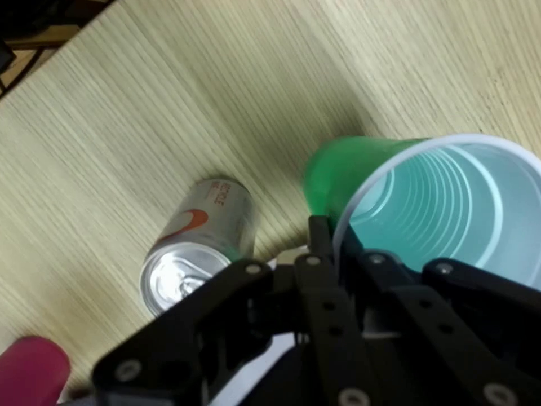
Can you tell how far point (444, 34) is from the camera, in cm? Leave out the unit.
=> 26.6
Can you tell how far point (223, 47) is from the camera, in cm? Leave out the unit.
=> 27.0
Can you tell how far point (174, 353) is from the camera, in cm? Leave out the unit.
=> 9.0
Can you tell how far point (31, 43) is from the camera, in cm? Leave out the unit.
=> 33.4
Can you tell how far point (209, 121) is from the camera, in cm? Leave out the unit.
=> 28.7
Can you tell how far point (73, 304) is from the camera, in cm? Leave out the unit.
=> 34.2
